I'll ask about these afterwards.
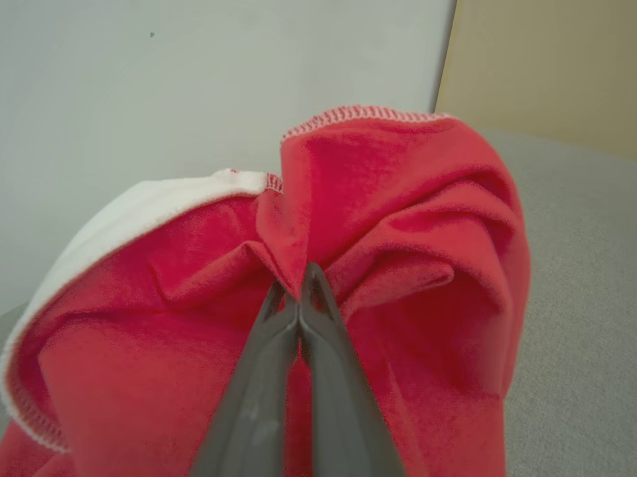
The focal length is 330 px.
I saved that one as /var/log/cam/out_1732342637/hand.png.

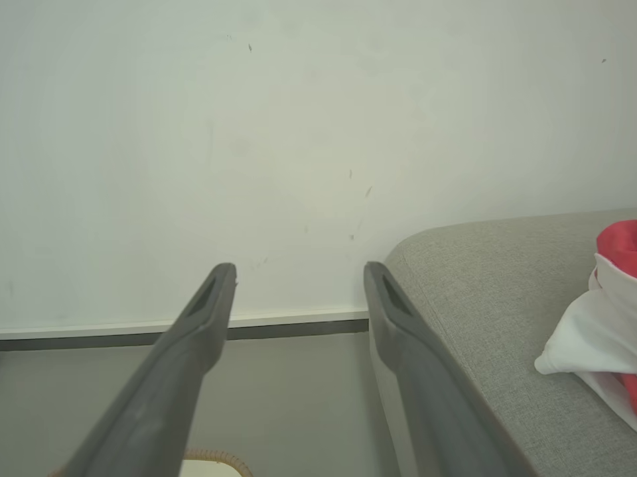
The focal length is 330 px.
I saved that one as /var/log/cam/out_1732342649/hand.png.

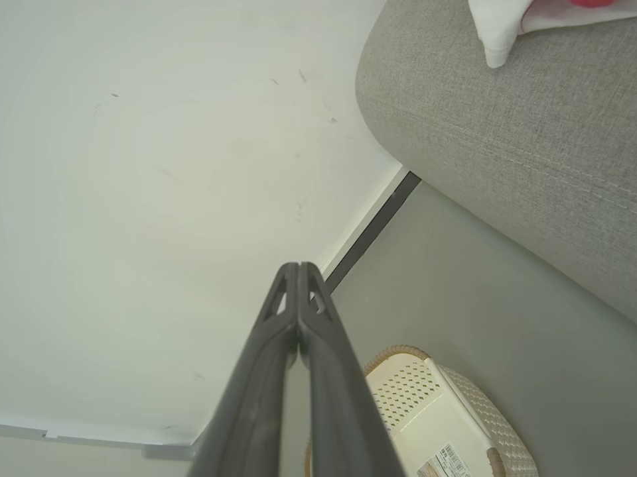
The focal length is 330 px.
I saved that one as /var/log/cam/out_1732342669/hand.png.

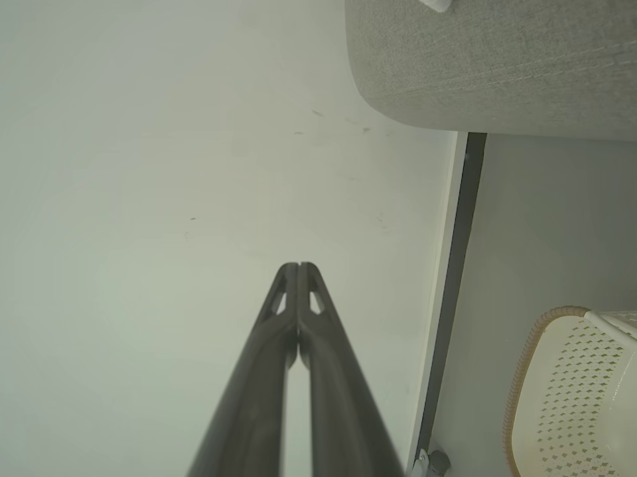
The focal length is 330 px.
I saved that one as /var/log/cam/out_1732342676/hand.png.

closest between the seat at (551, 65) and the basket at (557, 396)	The seat
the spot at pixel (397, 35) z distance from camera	27.7 centimetres
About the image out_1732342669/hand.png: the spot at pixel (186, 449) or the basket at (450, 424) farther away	The spot at pixel (186, 449)
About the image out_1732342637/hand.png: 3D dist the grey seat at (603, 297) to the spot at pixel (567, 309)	4.2 centimetres
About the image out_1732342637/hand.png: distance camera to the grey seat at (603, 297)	25.3 centimetres
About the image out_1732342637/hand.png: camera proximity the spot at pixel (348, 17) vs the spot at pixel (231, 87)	The spot at pixel (231, 87)
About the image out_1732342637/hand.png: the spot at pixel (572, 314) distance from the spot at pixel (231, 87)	48.1 centimetres
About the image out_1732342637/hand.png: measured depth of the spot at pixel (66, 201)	38.7 centimetres
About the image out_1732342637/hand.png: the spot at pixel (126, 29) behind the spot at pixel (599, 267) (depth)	8.0 centimetres
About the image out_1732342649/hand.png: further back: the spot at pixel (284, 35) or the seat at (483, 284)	The spot at pixel (284, 35)
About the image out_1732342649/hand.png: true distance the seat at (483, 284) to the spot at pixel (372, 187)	30.6 centimetres
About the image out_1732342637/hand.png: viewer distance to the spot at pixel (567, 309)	23.9 centimetres
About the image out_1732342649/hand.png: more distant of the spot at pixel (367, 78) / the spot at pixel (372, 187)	The spot at pixel (372, 187)
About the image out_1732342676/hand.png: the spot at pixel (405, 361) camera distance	86.9 centimetres
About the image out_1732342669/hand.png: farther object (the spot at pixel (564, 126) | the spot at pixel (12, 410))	The spot at pixel (12, 410)
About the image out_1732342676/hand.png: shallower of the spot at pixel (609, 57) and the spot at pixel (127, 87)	The spot at pixel (609, 57)
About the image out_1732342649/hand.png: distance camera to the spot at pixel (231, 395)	64.0 centimetres
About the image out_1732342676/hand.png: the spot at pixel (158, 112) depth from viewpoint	55.1 centimetres
